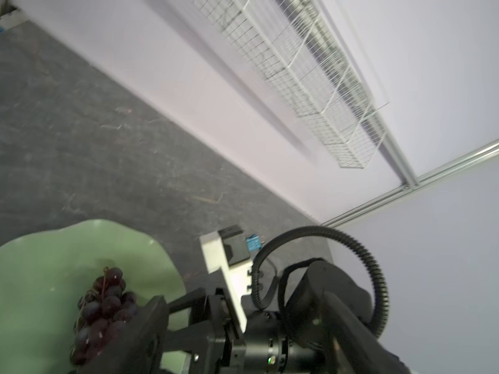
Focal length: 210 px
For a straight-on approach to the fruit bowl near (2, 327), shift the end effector 22 cm to the left and 11 cm down.
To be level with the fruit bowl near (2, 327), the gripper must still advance 7 cm.
